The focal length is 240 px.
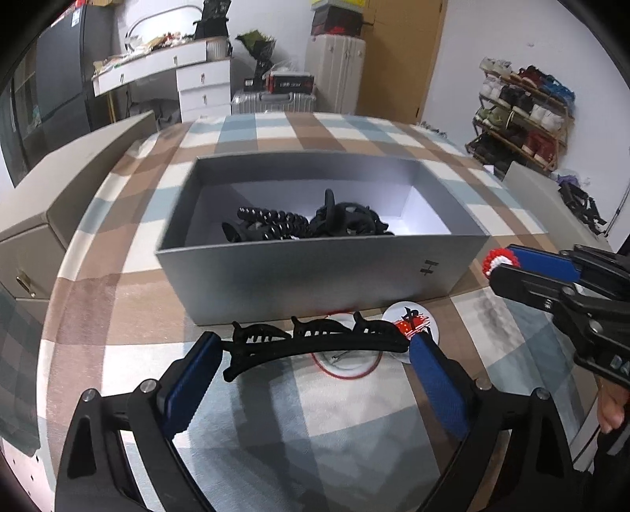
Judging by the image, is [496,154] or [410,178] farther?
[496,154]

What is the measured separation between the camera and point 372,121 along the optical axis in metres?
0.482

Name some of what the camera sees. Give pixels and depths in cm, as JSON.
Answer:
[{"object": "long black hair clip", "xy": [315, 341], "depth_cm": 11.3}]

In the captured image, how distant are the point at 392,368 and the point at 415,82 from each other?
249.0 centimetres

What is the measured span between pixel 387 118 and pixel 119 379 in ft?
8.064

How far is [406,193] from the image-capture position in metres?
0.204

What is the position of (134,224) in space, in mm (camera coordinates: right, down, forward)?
(-179, -44, 188)

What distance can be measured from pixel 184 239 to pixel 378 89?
2273 mm

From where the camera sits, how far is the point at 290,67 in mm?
1185

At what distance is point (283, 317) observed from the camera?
143 millimetres

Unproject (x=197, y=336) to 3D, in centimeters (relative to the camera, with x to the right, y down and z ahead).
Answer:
(-7.2, 4.1, 13.1)

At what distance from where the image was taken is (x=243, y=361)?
10.4 cm

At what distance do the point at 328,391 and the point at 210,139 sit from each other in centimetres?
39.1

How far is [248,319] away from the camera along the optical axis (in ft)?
0.451

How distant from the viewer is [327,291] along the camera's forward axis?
0.425ft

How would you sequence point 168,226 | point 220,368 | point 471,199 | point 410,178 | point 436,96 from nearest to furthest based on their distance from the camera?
1. point 168,226
2. point 220,368
3. point 410,178
4. point 471,199
5. point 436,96

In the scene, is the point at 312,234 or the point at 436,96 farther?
the point at 436,96

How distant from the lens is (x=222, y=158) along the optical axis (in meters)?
0.152
